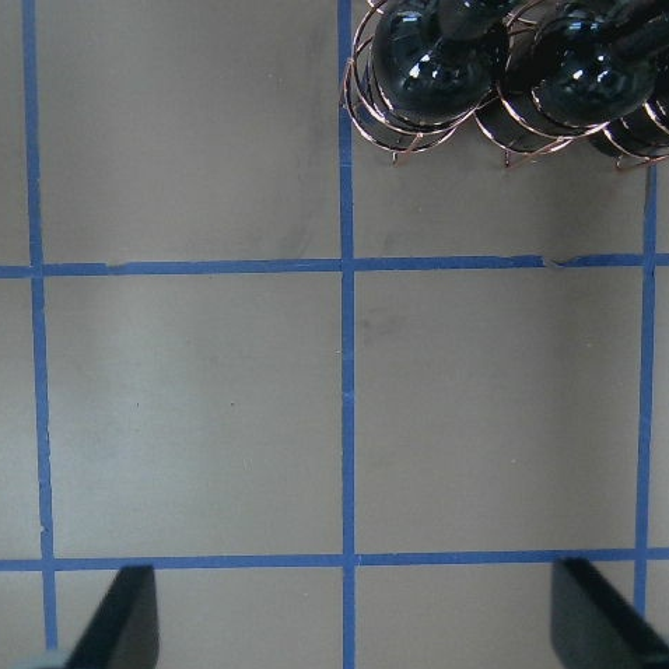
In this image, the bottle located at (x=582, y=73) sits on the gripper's right.
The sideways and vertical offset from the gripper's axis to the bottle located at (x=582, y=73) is 13 cm right and 18 cm up.
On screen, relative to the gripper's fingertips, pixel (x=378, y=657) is lower.
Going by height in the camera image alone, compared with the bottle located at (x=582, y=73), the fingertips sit lower.
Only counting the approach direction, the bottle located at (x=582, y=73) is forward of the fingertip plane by 19 cm.
